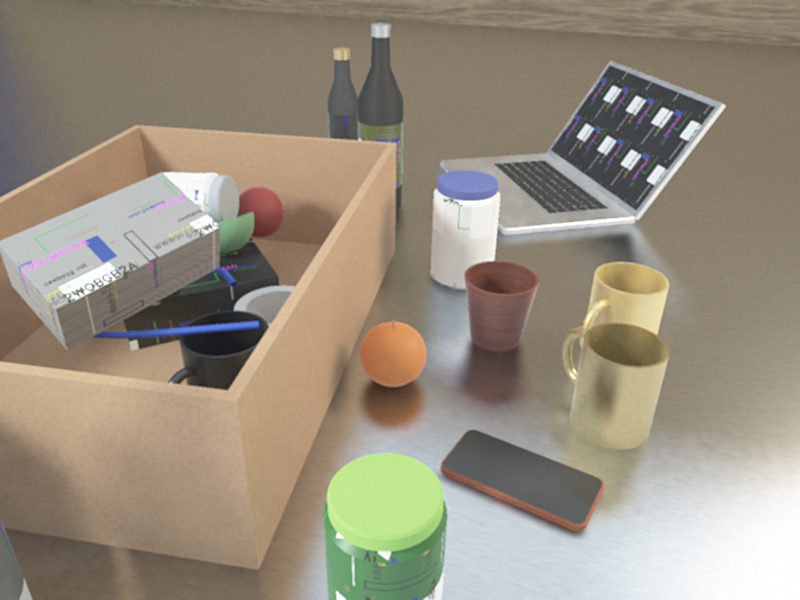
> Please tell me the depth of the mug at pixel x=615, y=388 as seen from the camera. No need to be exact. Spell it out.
Twenty-five inches.
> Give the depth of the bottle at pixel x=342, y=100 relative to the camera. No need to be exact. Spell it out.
Fifty-one inches.
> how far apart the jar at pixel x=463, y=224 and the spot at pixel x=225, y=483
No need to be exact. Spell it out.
Twenty inches.
